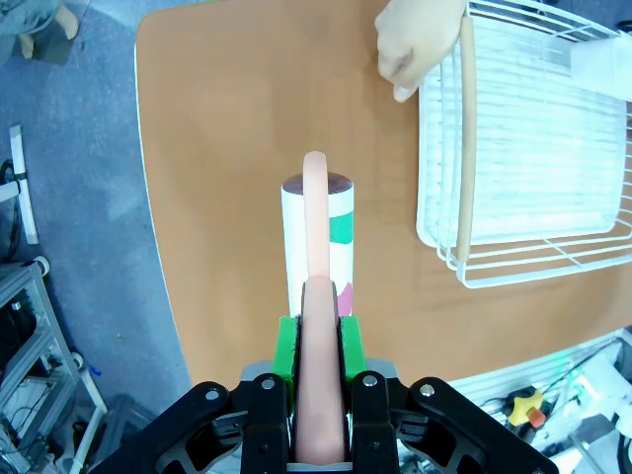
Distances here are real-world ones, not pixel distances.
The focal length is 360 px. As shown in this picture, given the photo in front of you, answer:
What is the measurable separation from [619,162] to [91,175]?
157.7 cm

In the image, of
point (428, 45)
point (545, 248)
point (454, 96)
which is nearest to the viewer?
point (428, 45)

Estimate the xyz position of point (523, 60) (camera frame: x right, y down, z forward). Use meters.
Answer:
(0.297, -0.260, 0.404)

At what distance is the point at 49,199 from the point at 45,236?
166mm

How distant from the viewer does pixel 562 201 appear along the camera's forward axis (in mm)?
482

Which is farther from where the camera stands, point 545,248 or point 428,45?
point 545,248

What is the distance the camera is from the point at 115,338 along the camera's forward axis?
1.40 m

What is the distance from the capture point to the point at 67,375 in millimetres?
1314

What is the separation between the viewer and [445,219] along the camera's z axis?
0.47 meters

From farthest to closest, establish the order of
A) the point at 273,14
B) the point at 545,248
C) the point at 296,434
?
the point at 545,248 > the point at 273,14 > the point at 296,434

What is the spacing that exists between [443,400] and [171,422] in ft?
0.24

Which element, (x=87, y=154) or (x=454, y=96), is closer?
(x=454, y=96)

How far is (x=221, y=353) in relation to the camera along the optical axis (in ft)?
1.65

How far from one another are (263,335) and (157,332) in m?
1.12

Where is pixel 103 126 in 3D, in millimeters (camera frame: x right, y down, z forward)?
(-786, -427, 1116)

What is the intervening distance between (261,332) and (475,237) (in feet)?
1.11

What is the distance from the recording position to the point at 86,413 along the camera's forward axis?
146.8 centimetres

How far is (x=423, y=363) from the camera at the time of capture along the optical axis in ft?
1.80

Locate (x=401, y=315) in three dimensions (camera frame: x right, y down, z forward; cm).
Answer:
(12.6, 10.8, 51.2)

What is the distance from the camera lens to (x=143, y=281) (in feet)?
4.35

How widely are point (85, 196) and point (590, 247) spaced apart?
5.120ft

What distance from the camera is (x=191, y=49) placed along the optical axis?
0.37m

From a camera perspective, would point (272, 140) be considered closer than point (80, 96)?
Yes
